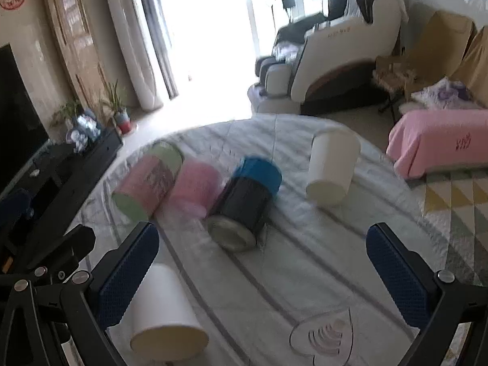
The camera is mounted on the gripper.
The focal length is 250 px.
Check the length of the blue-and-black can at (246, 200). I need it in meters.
Based on the photo, the length of the blue-and-black can at (246, 200) is estimated at 0.121 m.

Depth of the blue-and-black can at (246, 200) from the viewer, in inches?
The range from the camera to the blue-and-black can at (246, 200) is 10.5 in.

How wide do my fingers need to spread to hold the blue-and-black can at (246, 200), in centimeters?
The real-world width of the blue-and-black can at (246, 200) is close to 6.0 cm.

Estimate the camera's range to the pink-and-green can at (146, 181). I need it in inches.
The estimated depth of the pink-and-green can at (146, 181) from the camera is 12.6 in.

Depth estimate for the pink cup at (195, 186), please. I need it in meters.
The pink cup at (195, 186) has a depth from the camera of 0.307 m.

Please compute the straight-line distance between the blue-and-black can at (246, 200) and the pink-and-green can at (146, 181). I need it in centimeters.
Taking depth into account, the blue-and-black can at (246, 200) and the pink-and-green can at (146, 181) are 15.4 cm apart.

